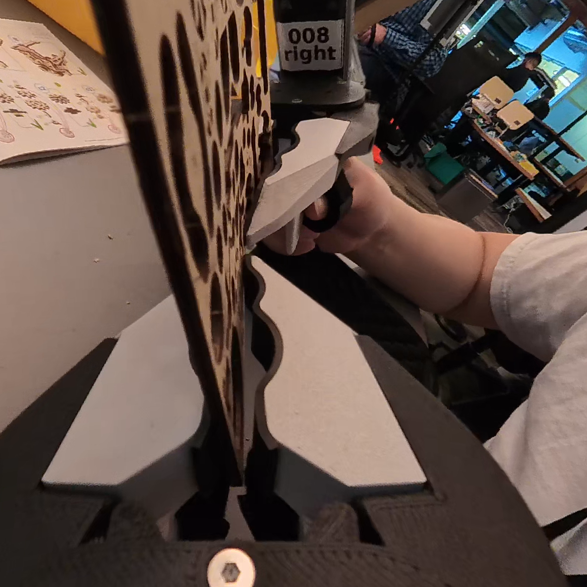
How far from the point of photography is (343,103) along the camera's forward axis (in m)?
0.225

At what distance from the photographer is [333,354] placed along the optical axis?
0.092m

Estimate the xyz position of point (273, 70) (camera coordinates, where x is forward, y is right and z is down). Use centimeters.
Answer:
(58.2, -3.6, -32.3)

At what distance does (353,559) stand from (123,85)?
6.2cm

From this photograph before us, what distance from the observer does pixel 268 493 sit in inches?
7.38

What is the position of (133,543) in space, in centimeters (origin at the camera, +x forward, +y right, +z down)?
(5.0, -2.2, 3.3)

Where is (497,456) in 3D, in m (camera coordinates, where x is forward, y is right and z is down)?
(0.326, 0.150, 0.124)

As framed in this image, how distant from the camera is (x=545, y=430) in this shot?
311mm

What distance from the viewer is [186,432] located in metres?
0.070

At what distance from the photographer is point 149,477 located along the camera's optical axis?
6.3cm

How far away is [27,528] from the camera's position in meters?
0.054

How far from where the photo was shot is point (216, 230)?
0.240ft

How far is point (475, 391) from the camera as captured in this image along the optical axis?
1877 millimetres
